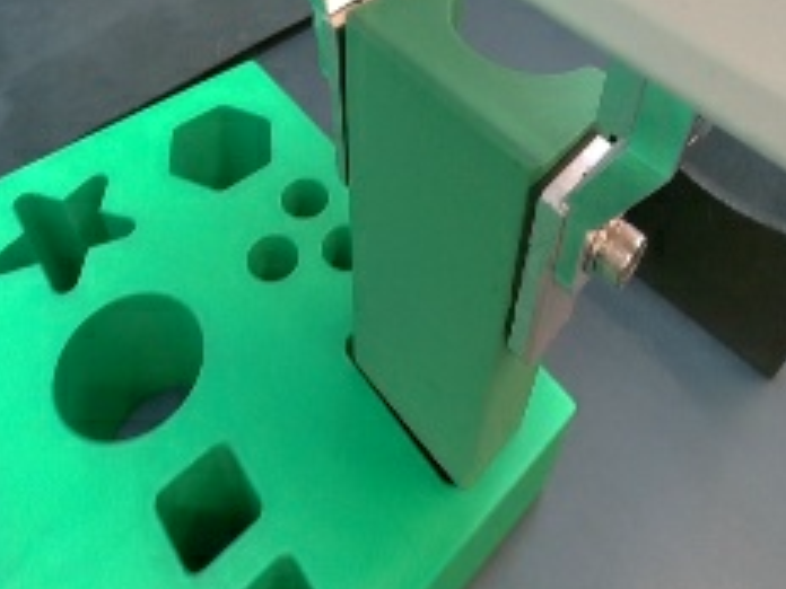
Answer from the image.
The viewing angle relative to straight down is 44 deg.
